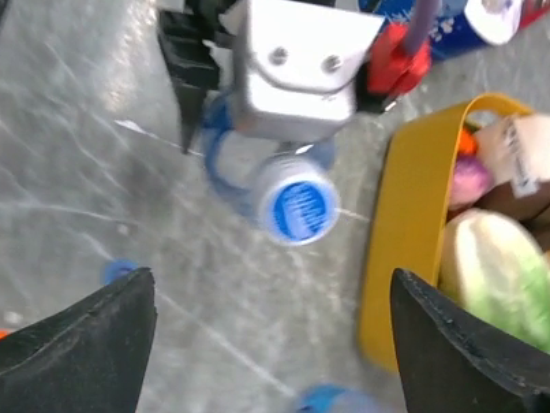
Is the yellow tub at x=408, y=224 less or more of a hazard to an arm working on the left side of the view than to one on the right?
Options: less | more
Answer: less
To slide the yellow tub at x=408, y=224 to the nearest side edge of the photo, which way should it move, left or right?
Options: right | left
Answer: right
